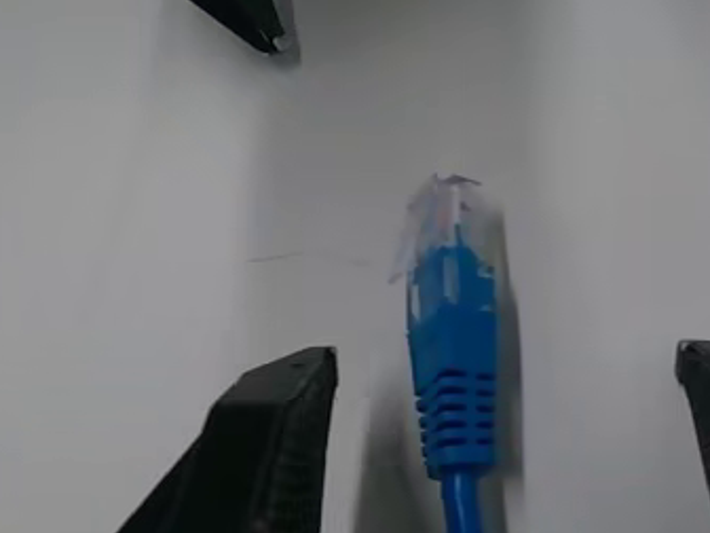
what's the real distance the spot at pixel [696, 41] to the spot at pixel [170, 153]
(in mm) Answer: 94 mm
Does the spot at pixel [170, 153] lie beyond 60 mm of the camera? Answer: yes
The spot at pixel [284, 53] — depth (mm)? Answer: 156 mm
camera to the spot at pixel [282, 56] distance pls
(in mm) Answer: 156 mm
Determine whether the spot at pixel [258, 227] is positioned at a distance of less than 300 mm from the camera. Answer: yes
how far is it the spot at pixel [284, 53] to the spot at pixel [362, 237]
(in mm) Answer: 43 mm
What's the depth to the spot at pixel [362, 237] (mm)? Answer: 134 mm
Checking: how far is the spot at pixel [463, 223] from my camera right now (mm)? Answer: 116 mm
